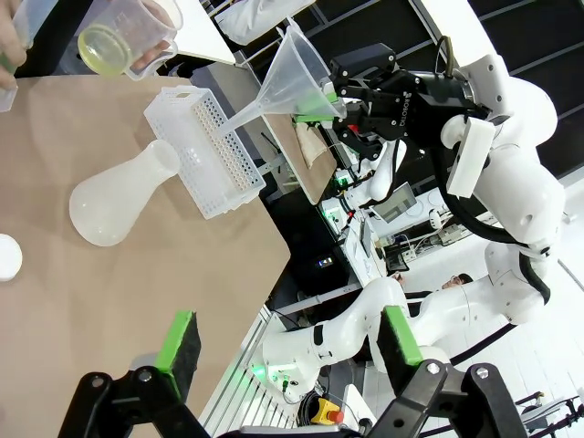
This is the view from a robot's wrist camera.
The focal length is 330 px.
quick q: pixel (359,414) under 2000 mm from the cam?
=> Yes.
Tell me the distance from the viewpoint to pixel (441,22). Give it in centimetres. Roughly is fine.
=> 351 cm.
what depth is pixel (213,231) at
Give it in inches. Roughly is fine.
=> 27 in.
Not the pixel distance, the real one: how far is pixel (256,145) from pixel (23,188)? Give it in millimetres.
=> 3405 mm.
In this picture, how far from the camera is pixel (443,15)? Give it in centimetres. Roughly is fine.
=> 345 cm.
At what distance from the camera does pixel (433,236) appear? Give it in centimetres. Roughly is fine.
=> 478 cm.
